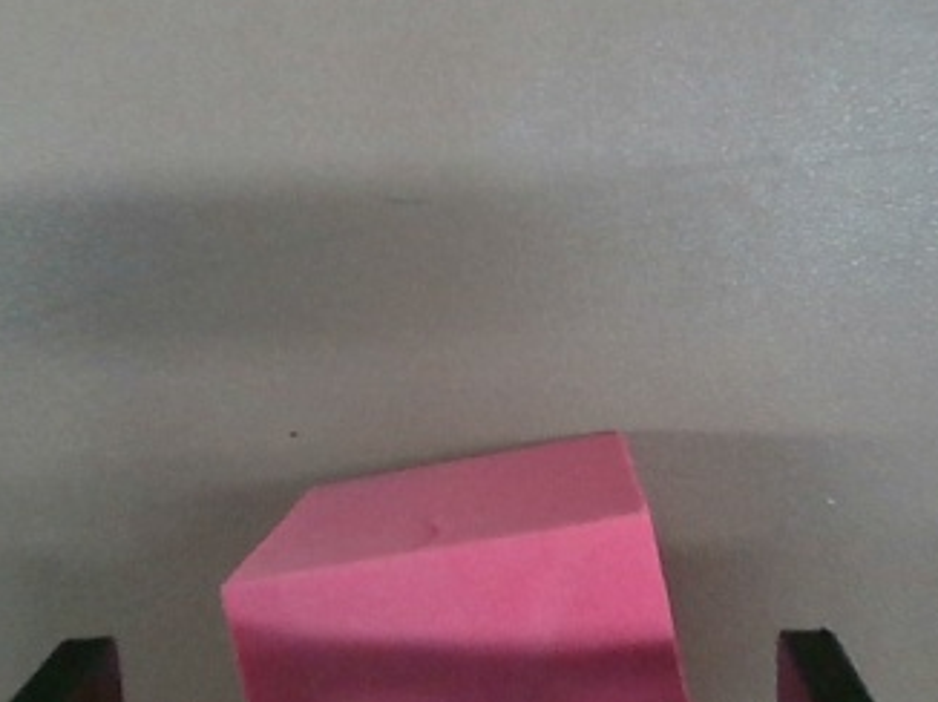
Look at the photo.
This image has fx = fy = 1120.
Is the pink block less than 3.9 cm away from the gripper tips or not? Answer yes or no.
Yes
